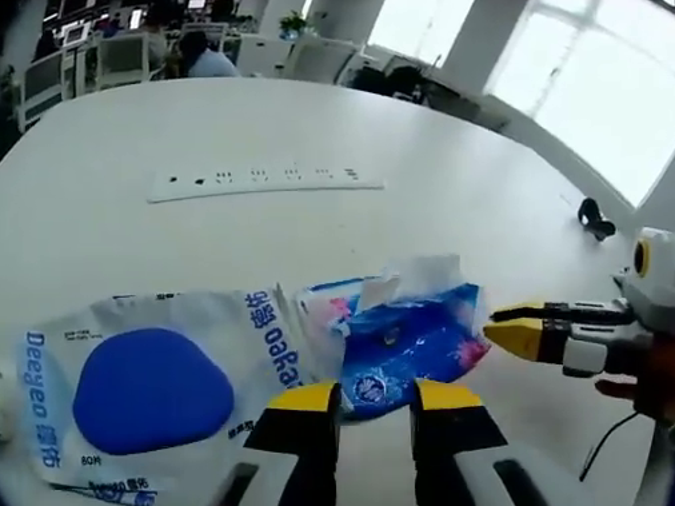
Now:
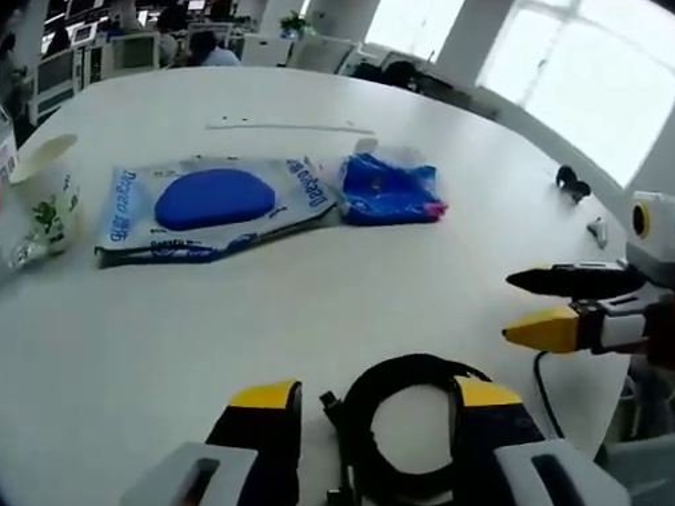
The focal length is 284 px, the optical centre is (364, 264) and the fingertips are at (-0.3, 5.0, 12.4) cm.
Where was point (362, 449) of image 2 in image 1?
out of view
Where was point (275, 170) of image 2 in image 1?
[230, 315]
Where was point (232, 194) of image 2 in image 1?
[170, 389]
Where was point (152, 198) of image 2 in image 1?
[70, 389]
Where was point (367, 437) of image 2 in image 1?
out of view
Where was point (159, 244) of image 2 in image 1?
[98, 486]
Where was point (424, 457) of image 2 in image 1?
out of view
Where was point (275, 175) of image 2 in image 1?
[230, 333]
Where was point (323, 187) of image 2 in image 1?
[306, 362]
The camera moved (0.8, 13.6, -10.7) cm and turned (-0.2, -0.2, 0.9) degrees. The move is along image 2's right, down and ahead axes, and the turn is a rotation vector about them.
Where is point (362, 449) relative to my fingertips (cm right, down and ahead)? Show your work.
Match in image 1: out of view, so can't triangulate
Depth by eye ≈ 12.3 cm
Right of the camera ≈ -0.1 cm
Down from the camera ≈ 9.5 cm
From the fingertips = (right, down, depth) - fingertips = (-0.1, 9.5, 12.3) - (-0.3, 5.0, 12.4) = (0.2, 4.5, -0.1) cm
Between the fingers? no
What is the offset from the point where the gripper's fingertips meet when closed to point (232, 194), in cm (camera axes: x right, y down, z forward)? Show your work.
Match in image 1: (170, 389)
Lens distortion: too large to triangulate
Depth by eye ≈ 22.6 cm
Right of the camera ≈ -11.6 cm
Down from the camera ≈ -6.2 cm
From the fingertips = (right, down, depth) - fingertips = (-11.6, -6.2, 22.6) - (-0.3, 5.0, 12.4) = (-11.3, -11.2, 10.2) cm
Between the fingers? no
